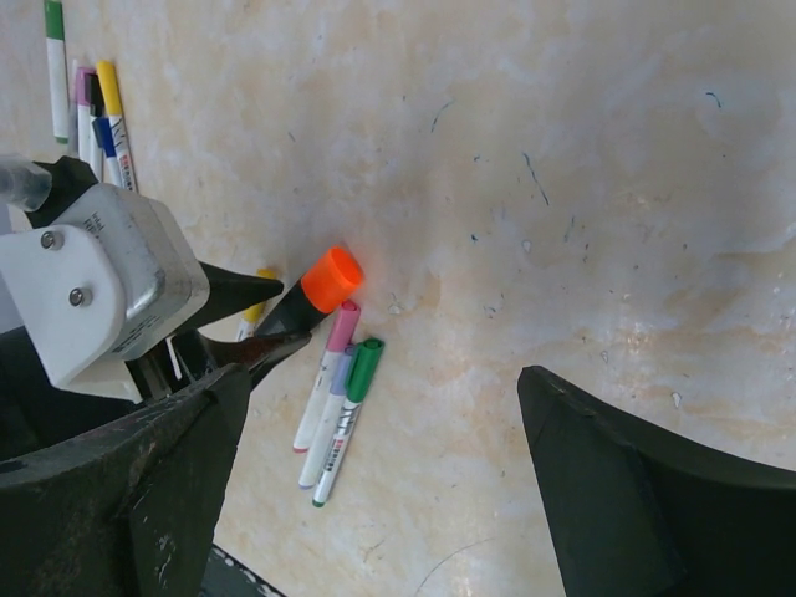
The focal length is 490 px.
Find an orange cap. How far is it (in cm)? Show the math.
Pixel: (336, 276)
Opposite edges: (310, 301), (353, 258)
Span in pixels = √((353 - 310)² + (301 - 258)²) = 61 px
Actual span ≈ 3.5 cm
Depth = focal length × actual span / span in pixels = 490 × 3.5 / 61 = 28.1 cm
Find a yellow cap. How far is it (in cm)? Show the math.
Pixel: (106, 74)
Opposite edges: (103, 61), (114, 115)
Span in pixels = √((114 - 103)² + (115 - 61)²) = 55 px
Actual span ≈ 4.1 cm
Depth = focal length × actual span / span in pixels = 490 × 4.1 / 55 = 36.5 cm
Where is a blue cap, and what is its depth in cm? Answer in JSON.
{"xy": [338, 382], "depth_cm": 28.9}
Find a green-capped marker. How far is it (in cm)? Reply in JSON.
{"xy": [368, 351], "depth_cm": 27.0}
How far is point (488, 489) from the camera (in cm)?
25.1
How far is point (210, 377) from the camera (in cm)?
12.5
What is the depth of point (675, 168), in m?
0.171
